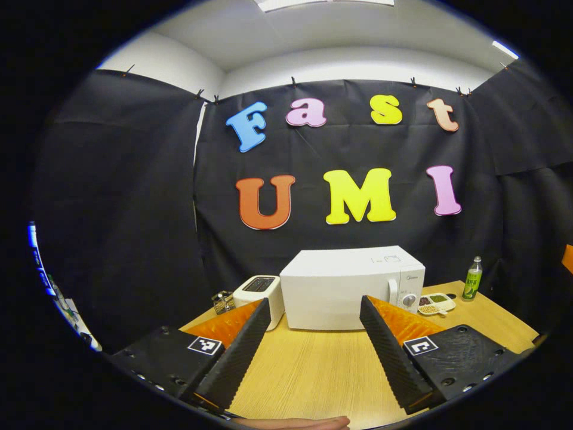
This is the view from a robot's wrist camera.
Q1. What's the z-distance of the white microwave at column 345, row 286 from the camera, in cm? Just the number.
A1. 45.6

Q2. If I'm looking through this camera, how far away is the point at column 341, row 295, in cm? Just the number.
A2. 46.1

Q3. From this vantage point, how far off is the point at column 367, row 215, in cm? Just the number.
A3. 84.8

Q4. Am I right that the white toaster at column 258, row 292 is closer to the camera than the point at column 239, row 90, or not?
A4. yes

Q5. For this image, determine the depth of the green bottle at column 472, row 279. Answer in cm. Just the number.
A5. 39.3

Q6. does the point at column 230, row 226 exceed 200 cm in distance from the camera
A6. no

